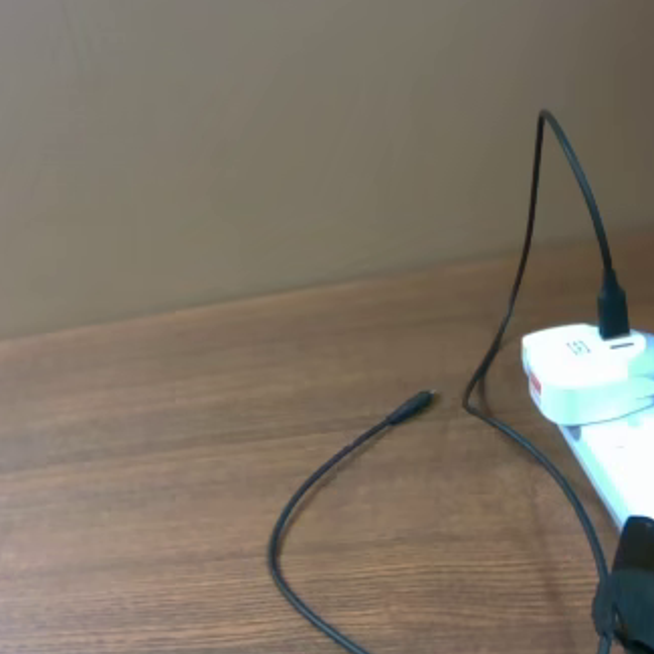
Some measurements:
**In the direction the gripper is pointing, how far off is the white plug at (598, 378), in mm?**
214

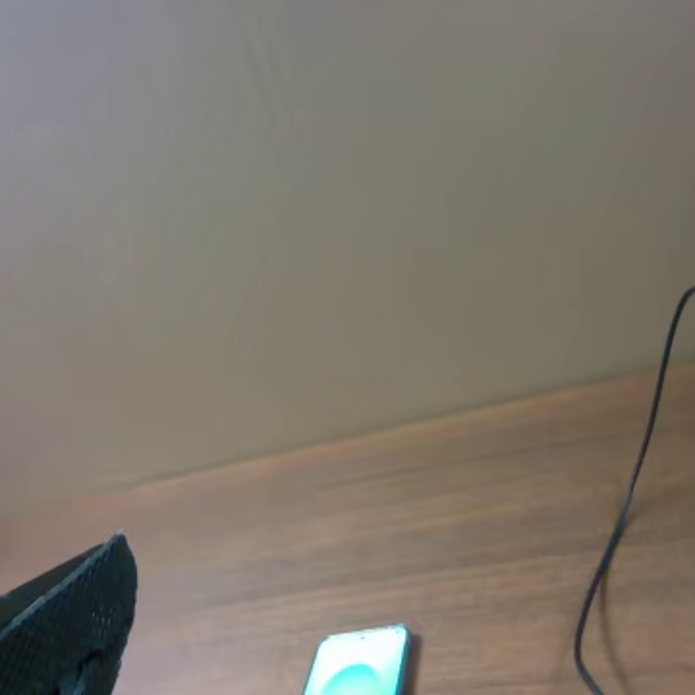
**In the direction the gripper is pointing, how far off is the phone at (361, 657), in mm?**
217

